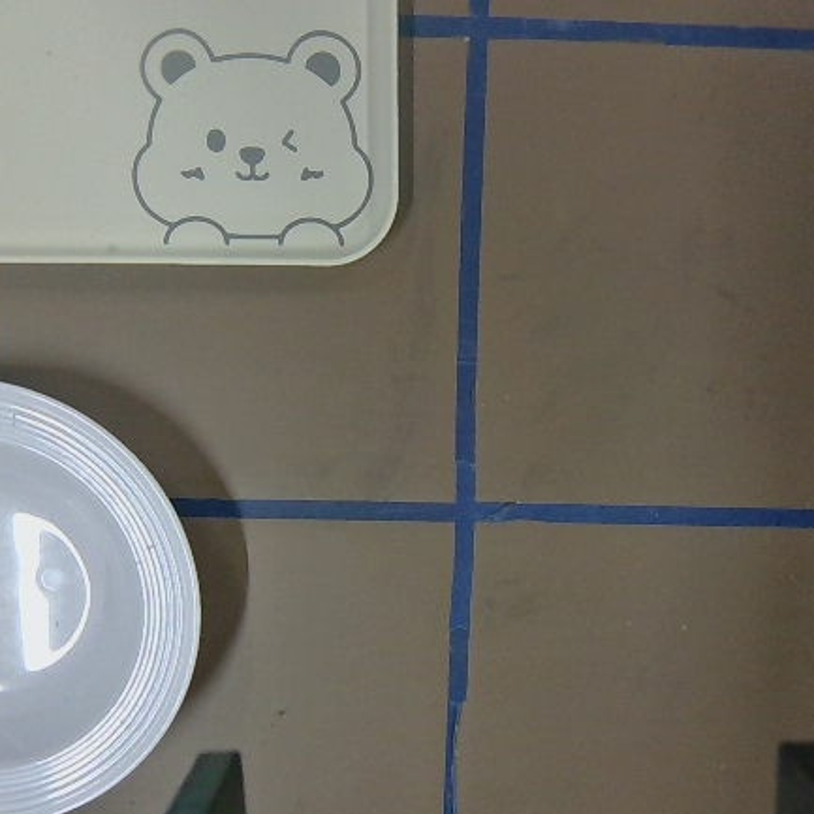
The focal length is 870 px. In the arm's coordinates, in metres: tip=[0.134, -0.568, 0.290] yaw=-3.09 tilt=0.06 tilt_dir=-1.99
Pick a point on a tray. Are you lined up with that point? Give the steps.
Tray: at (15, 130)
Going straight down, the gripper lands at: (450, 530)
Error right in the image ≈ -0.206 m
Error up in the image ≈ 0.203 m
Image right, in the arm's axes = (cos(yaw), sin(yaw)) = (cos(-3.09), sin(-3.09)) = (-0.999, -0.052)
Image up, in the arm's axes = (-sin(yaw), cos(yaw)) = (0.052, -0.999)
Move = error right * image right + error up * image up = -0.206 * (-0.999, -0.052) + 0.203 * (0.052, -0.999) = (0.216, -0.192) m
Target = tip + move = (0.134, -0.568) + (0.216, -0.192) = (0.350, -0.760) m
Length of the move = sqrt(0.216^2 + (-0.192)^2) = 0.289 m
Lined up (within 0.02 m)? 0.289 >= 0.02, so no
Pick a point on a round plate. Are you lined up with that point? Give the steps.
Round plate: at (15, 583)
Going straight down, the gripper lands at: (450, 530)
Error right in the image ≈ -0.222 m
Error up in the image ≈ -0.021 m
Image right, in the arm's axes = (cos(yaw), sin(yaw)) = (cos(-3.09), sin(-3.09)) = (-0.999, -0.052)
Image up, in the arm's axes = (-sin(yaw), cos(yaw)) = (0.052, -0.999)
Move = error right * image right + error up * image up = -0.222 * (-0.999, -0.052) + (-0.021) * (0.052, -0.999) = (0.221, 0.033) m
Target = tip + move = (0.134, -0.568) + (0.221, 0.033) = (0.355, -0.535) m
Length of the move = sqrt(0.221^2 + 0.033^2) = 0.223 m
Lined up (within 0.02 m)? 0.223 >= 0.02, so no
